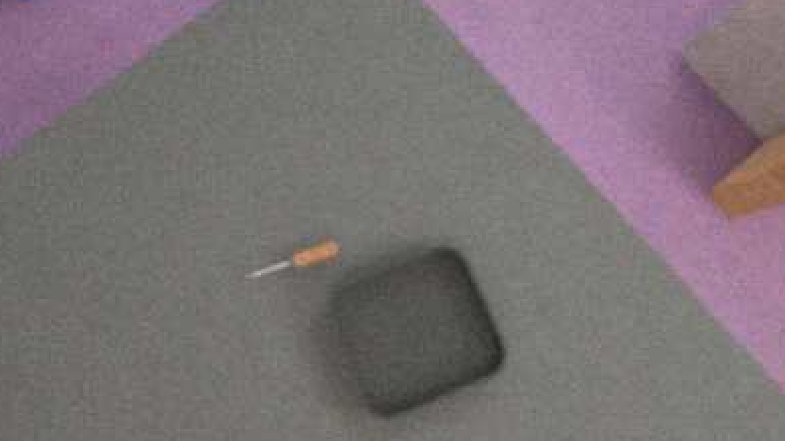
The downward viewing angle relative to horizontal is 79°.
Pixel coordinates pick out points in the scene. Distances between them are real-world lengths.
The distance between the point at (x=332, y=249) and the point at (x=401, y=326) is 15.1 cm.
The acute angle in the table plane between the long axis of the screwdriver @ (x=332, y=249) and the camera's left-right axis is 20°.
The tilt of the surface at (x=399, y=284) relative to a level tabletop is 0°.
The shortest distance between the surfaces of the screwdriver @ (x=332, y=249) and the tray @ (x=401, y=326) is 4.4 cm.
